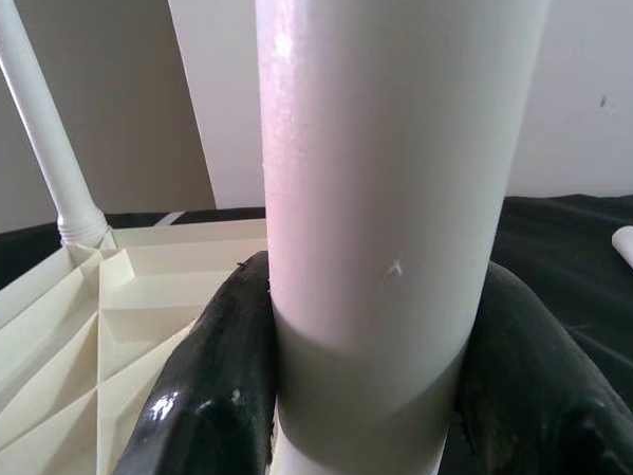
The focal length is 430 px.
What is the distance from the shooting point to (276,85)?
57 millimetres

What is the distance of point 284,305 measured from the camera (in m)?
0.07

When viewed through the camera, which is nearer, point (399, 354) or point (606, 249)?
point (399, 354)

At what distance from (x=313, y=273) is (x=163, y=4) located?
22.97 inches

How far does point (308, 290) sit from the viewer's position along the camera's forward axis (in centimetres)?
6.2

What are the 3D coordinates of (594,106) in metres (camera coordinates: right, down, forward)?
(0.310, -0.146, 0.463)

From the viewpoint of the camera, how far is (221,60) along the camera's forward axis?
537mm

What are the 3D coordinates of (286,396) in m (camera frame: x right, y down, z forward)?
(-0.005, 0.028, 0.075)

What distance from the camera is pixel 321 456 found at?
0.07 metres

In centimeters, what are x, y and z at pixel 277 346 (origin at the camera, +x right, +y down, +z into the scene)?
(-0.7, 1.8, 7.2)

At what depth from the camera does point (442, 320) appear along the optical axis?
6.2cm

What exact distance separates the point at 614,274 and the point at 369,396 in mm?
420

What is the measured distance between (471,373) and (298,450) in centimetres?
3.5

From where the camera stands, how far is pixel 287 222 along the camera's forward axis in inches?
2.42

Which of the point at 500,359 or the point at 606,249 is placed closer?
the point at 500,359

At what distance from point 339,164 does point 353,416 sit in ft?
0.13

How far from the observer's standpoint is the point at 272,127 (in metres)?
0.06

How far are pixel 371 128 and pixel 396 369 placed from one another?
0.04 m

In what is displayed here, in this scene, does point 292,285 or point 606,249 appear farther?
point 606,249

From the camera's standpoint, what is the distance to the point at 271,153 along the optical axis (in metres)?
0.06

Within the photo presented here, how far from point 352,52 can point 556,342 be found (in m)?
0.05
